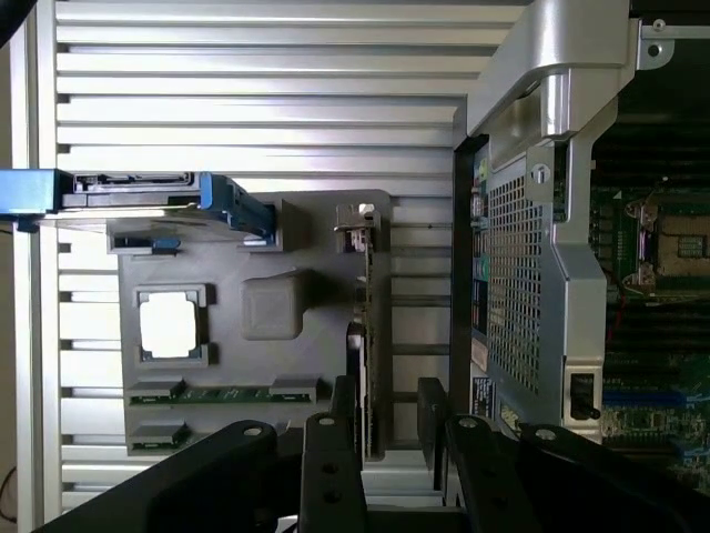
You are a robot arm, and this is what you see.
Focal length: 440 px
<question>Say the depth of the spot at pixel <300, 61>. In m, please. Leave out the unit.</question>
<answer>0.349</answer>
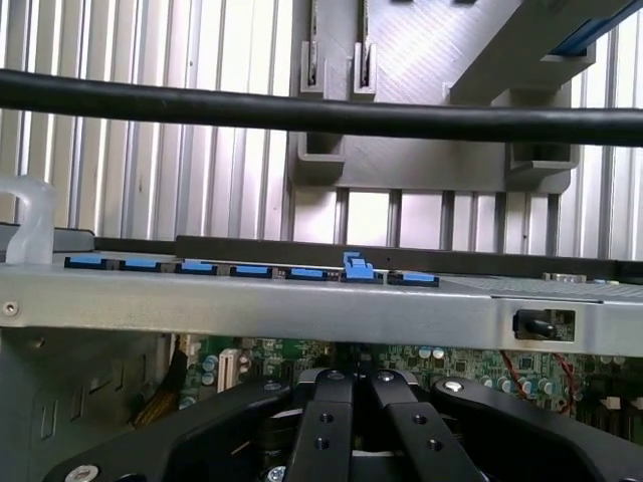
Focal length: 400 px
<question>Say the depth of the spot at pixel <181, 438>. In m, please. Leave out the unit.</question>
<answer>0.083</answer>
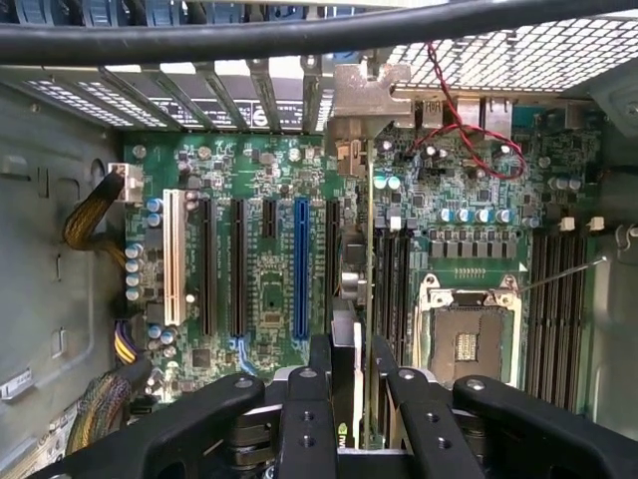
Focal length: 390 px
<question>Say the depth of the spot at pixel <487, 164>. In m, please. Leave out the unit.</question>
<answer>0.264</answer>
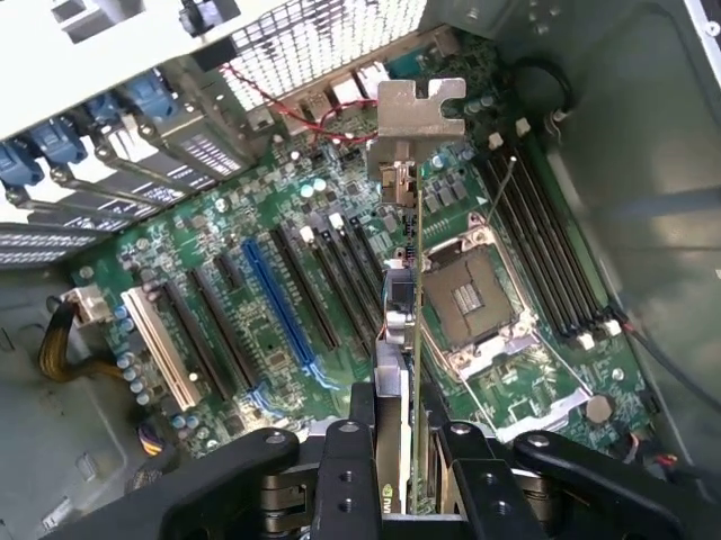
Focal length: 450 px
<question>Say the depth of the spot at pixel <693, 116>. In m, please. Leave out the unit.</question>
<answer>0.174</answer>
